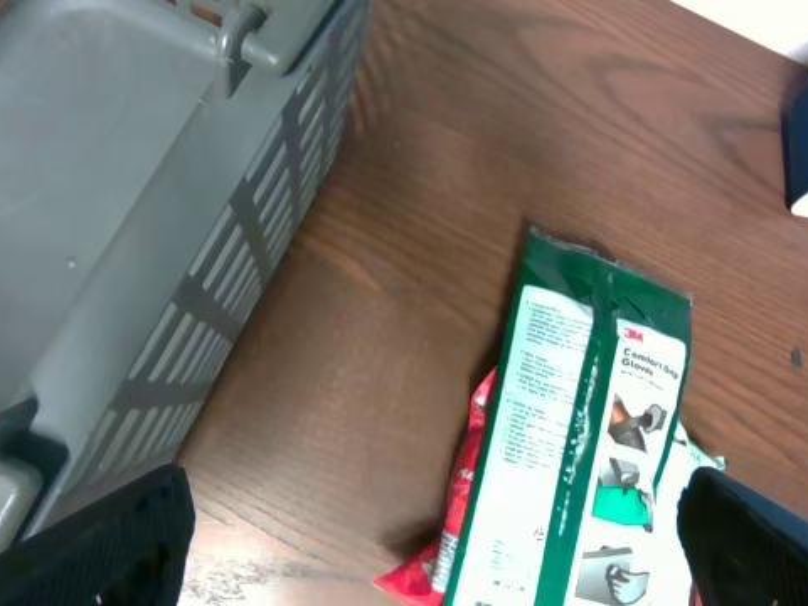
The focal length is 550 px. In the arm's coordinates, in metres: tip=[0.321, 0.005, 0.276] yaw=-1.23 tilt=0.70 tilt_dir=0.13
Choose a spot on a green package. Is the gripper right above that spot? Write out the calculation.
Green package: pixel (556, 547)
Where the gripper would land: (354, 446)
Gap right in the image ≈ 0.122 m
Gap up in the image ≈ -0.058 m
Image right, in the arm's axes = (cos(yaw), sin(yaw)) = (cos(-1.23), sin(-1.23)) = (0.334, -0.942)
Image up, in the arm's axes = (-sin(yaw), cos(yaw)) = (0.942, 0.334)
Move = gap right * image right + gap up * image up = 0.122 * (0.334, -0.942) + (-0.058) * (0.942, 0.334) = (-0.014, -0.134) m
New position = tip + move = (0.321, 0.005) + (-0.014, -0.134) = (0.307, -0.129) m
Distance to move = sqrt((-0.014)^2 + (-0.134)^2) = 0.135 m
Lined up (within 0.02 m)? 0.135 >= 0.02, so no
